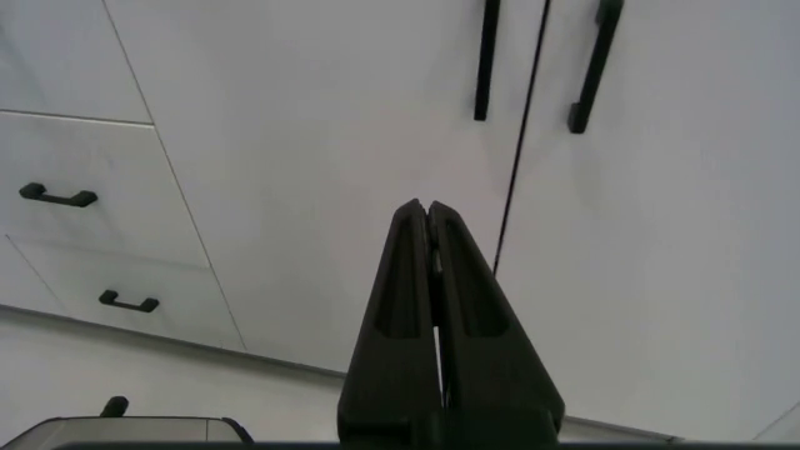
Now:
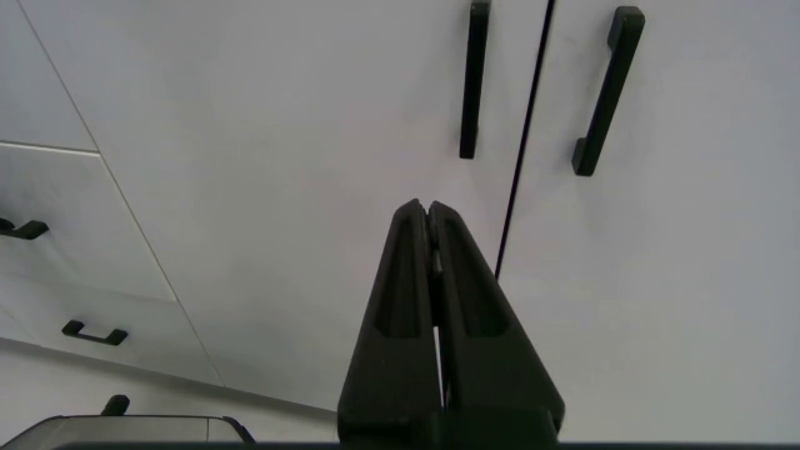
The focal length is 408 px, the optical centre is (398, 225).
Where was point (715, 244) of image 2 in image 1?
[688, 195]
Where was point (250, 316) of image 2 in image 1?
[277, 279]
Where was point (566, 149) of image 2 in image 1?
[563, 111]
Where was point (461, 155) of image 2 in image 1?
[475, 117]
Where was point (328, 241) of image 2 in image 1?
[353, 203]
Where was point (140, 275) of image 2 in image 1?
[178, 241]
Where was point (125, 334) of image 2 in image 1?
[157, 302]
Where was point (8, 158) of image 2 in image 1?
[69, 131]
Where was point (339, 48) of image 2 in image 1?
[373, 27]
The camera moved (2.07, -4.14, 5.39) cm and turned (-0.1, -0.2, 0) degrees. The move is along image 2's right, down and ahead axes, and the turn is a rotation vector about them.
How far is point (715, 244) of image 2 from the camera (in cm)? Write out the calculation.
In image 1: (688, 195)
Lens distortion: small
Without the rotation = (688, 195) rotated by (0.1, 0.2, 0) degrees = (690, 194)
Parallax in y = 194 - 244 = -50 px
Pixels from centre = 194 - 225 = -31 px
Depth = (focal length · move down - pixels from centre · move ahead) / parallax = (408 · (-4.14) - (-31) · 5.39) / (-50) = (-1689.12 - (-167.09)) / (-50) = -1522.03 / (-50) = 30.4 cm
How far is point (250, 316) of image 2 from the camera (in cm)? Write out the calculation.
In image 1: (277, 279)
Lens distortion: small
Without the rotation = (277, 279) rotated by (0.1, 0.2, 0) degrees = (279, 278)
Parallax in y = 278 - 316 = -38 px
Pixels from centre = 278 - 225 = 53 px
Depth = (focal length · move down - pixels from centre · move ahead) / parallax = (408 · (-4.14) - 53 · 5.39) / (-38) = (-1689.12 - 285.67) / (-38) = -1974.79 / (-38) = 52.0 cm
